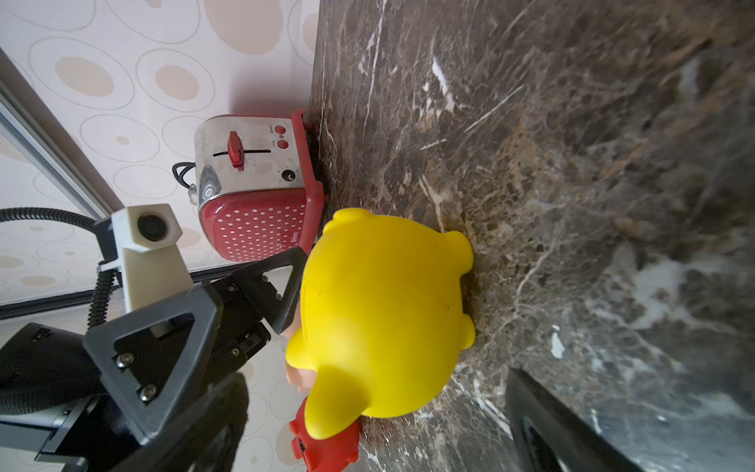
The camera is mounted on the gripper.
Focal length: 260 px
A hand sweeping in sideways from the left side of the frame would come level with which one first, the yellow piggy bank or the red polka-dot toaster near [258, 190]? the red polka-dot toaster
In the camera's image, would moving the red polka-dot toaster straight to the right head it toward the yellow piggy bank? yes
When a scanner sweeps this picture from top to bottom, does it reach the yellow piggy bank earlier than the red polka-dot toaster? no
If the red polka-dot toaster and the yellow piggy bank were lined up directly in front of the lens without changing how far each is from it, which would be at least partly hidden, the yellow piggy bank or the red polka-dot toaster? the red polka-dot toaster
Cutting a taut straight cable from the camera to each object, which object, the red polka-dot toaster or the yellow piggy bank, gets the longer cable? the red polka-dot toaster
